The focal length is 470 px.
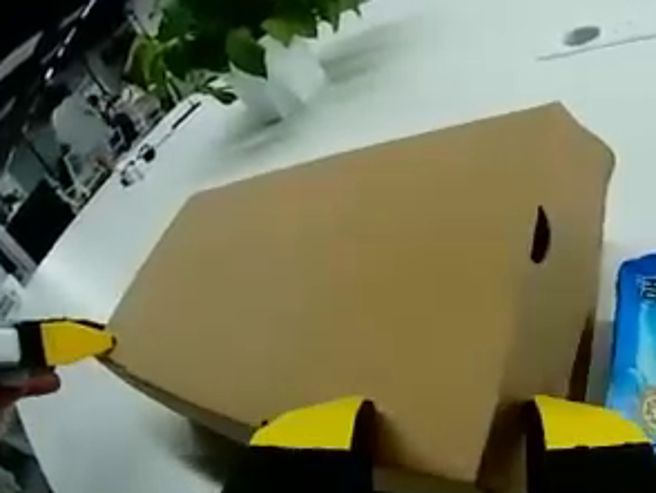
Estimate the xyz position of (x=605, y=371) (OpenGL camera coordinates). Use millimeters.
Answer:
(118, -59, -176)

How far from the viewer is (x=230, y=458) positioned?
289 millimetres

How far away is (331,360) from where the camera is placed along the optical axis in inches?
5.99

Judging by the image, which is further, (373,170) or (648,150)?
(648,150)

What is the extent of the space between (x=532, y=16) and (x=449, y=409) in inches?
20.72

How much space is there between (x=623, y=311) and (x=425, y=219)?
3.32 inches

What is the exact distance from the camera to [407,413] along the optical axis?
12.0cm

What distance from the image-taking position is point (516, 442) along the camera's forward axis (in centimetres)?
10.6

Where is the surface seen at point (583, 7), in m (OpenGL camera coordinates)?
(0.277, 0.271, -0.423)

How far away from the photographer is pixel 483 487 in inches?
3.88

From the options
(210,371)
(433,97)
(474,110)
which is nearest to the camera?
(210,371)

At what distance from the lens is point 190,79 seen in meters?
0.66

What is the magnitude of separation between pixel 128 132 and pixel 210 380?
5.96m

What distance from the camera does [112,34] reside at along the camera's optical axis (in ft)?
18.60

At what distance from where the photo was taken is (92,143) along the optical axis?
16.794ft

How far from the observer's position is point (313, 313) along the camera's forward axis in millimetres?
172

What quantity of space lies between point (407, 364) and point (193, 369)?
0.11 m

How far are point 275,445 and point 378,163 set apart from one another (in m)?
0.14

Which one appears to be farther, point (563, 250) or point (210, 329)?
point (210, 329)

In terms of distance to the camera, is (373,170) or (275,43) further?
(275,43)

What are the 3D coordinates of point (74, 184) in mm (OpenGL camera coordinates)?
(-3100, 634, -5049)

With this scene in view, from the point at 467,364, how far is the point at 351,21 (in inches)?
41.63

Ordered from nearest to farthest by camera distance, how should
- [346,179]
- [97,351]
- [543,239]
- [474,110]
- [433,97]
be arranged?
[543,239] < [346,179] < [97,351] < [474,110] < [433,97]
